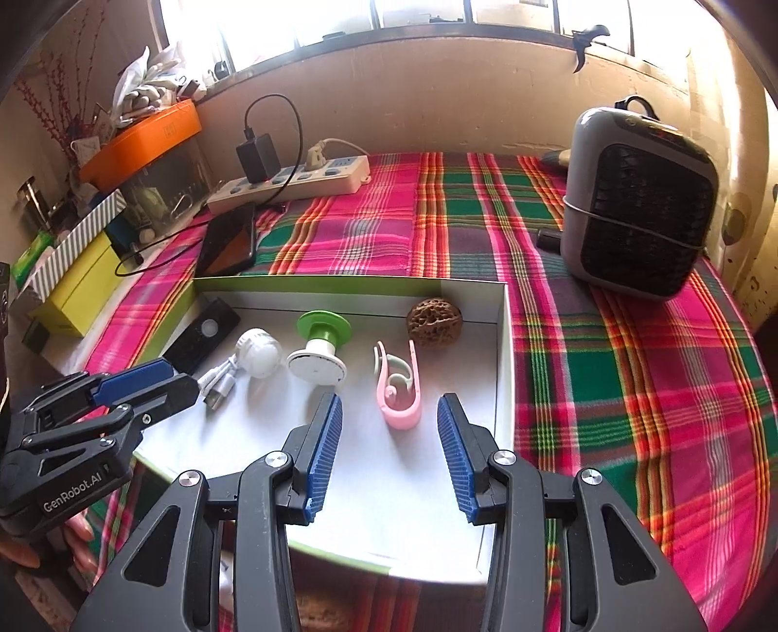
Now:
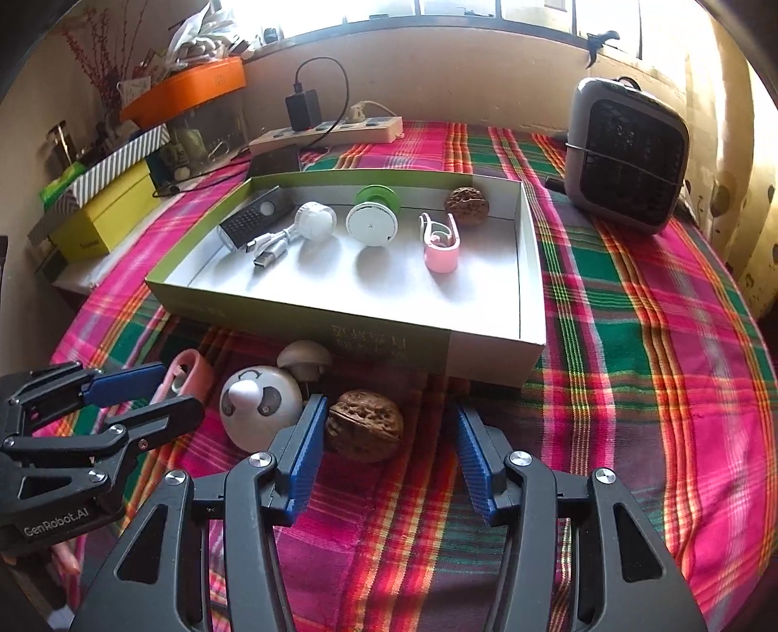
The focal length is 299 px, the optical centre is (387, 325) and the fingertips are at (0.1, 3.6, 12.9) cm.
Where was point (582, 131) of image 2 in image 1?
[586, 186]
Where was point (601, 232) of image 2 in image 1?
[604, 314]
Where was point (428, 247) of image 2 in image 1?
[382, 406]
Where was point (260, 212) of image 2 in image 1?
[202, 335]
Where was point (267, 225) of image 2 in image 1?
[214, 346]
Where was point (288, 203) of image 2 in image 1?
[233, 316]
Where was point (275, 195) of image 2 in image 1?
[217, 308]
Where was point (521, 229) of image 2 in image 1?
[503, 348]
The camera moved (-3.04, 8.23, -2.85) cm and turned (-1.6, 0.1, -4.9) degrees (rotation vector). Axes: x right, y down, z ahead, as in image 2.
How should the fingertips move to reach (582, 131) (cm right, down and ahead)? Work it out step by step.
Same point in image 1: (586, 186)
Lens distortion: too large to triangulate
Depth ≈ 16.8 cm
Right of the camera ≈ 16.2 cm
Down from the camera ≈ -16.2 cm
Offset = (right, down, depth) - fingertips = (16.2, -16.2, 16.8) - (0.1, 3.6, 12.9) = (16.1, -19.8, 3.9) cm
Is that point where the fingertips would close? no
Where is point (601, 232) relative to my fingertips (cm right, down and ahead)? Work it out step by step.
Same point in image 1: (604, 314)
Lens distortion: too large to triangulate
Depth ≈ 20.1 cm
Right of the camera ≈ 18.6 cm
Down from the camera ≈ -8.1 cm
Offset = (right, down, depth) - fingertips = (18.6, -8.1, 20.1) - (0.1, 3.6, 12.9) = (18.5, -11.7, 7.2) cm
Is that point where the fingertips would close? no
